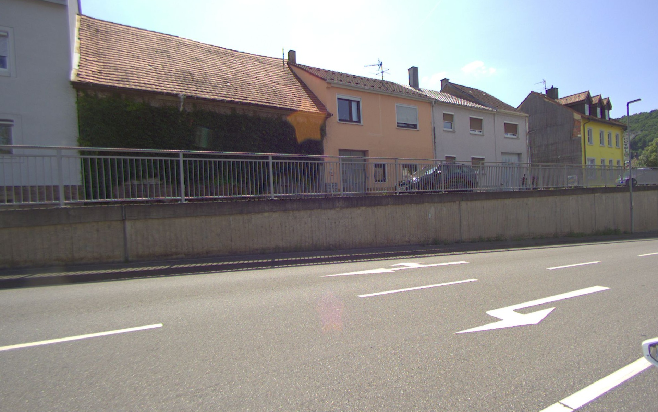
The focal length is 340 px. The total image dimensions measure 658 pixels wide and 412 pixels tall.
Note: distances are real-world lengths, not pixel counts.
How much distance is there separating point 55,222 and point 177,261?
2.56 metres

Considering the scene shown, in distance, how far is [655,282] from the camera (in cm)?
701

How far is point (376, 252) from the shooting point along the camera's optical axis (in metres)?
10.5

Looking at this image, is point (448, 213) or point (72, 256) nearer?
point (72, 256)

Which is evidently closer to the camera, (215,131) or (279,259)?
(279,259)

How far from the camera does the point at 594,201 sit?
2052cm

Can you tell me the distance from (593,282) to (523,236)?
1000cm

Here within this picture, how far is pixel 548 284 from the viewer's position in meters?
6.76

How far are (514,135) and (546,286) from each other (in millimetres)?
26870

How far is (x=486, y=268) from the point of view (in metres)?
8.51

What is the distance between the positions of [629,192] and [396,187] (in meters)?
19.6

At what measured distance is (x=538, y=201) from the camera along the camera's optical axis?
17.3 meters

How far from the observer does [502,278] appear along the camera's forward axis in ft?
23.6

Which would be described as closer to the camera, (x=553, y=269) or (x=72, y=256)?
(x=72, y=256)

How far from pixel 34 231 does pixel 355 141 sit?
1561 centimetres

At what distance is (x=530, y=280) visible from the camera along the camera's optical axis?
7.05m

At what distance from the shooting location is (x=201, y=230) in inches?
350

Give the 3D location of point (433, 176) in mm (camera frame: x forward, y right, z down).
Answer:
(13497, 4060, -1221)

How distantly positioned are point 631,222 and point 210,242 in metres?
28.0

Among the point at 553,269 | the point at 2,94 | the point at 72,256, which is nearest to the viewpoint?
the point at 72,256

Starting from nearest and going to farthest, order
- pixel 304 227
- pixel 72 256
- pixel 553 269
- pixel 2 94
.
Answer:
pixel 72 256
pixel 553 269
pixel 304 227
pixel 2 94

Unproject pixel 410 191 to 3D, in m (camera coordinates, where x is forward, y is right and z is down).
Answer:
(14.57, 3.39, -0.71)

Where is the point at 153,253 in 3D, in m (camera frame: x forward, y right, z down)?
(8.33, -4.39, 1.08)
